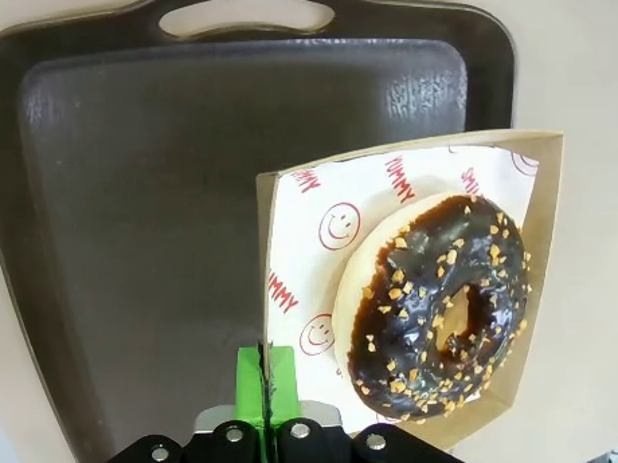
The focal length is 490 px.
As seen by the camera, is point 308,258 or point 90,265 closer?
point 308,258

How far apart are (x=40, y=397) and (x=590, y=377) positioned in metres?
0.494

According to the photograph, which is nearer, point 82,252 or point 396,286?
point 396,286

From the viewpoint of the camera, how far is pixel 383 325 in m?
0.155

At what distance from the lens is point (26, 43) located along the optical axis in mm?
195

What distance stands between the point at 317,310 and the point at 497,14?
0.707 ft

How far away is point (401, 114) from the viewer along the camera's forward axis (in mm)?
269

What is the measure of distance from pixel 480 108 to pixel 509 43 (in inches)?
1.78

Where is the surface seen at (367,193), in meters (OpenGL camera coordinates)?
(0.019, 0.012, -0.160)

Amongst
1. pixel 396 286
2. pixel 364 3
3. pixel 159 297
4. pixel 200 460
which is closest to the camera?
pixel 200 460

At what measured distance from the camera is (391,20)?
0.767 feet

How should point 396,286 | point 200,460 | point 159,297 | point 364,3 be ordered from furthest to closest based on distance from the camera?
1. point 159,297
2. point 364,3
3. point 396,286
4. point 200,460

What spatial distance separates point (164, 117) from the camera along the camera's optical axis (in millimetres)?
241

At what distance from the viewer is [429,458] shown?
93 mm

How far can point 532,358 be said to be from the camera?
385 mm

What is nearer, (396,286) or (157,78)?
(396,286)

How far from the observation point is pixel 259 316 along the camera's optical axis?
0.302m

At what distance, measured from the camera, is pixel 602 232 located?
1.136 ft

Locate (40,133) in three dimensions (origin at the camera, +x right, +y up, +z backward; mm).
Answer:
(-142, 52, -228)

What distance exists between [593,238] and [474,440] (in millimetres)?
214

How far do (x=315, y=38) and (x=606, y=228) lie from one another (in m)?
0.278

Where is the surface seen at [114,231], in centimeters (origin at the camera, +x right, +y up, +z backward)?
(-10.9, 0.0, -25.9)

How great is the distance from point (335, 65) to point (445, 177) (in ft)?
0.359
